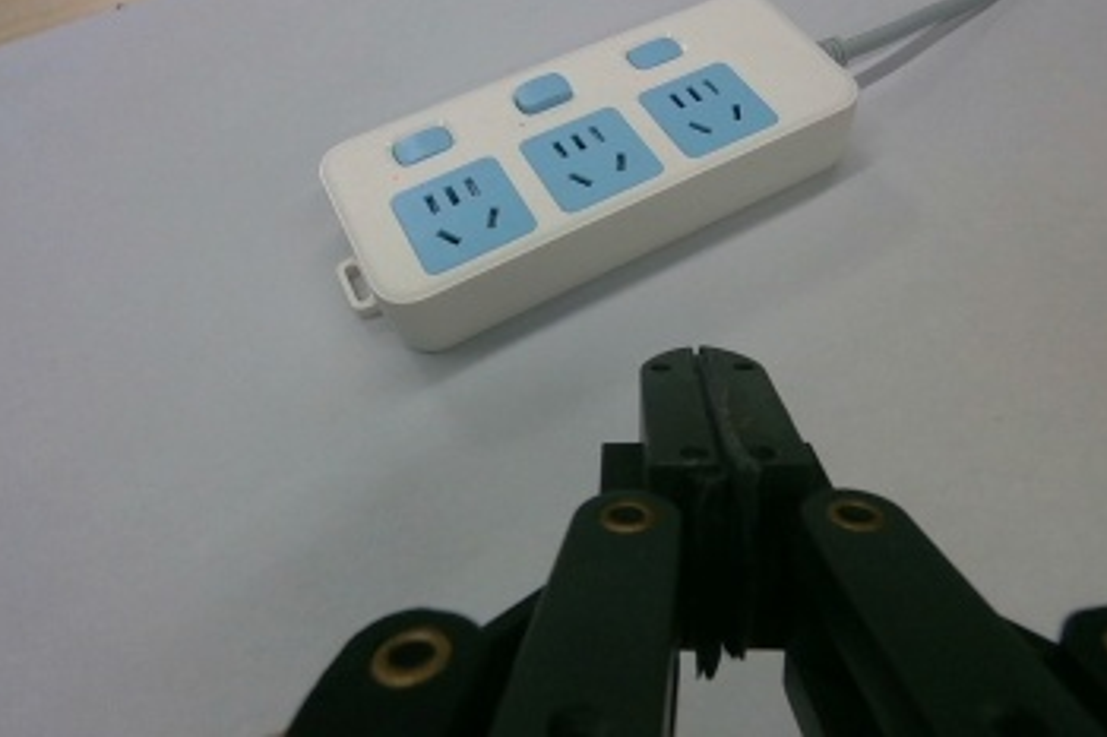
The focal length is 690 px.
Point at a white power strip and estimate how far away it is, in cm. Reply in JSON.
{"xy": [532, 181], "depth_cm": 20.6}
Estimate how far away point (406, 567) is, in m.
0.180
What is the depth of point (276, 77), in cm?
27.7
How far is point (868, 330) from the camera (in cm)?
21.4
